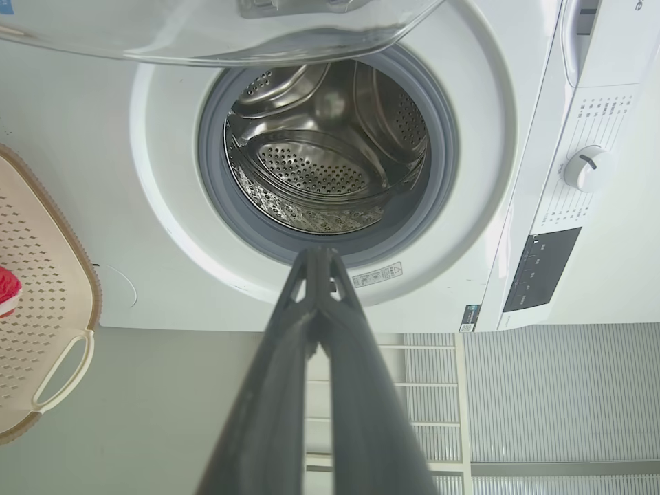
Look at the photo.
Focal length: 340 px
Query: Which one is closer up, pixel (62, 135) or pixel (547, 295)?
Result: Pixel (62, 135).
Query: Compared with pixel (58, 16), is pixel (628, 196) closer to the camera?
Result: Nope.
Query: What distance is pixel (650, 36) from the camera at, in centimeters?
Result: 34.7 centimetres.
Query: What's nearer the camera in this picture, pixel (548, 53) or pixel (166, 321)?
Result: Pixel (548, 53).
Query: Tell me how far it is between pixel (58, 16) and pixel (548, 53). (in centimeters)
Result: 54.4 centimetres.
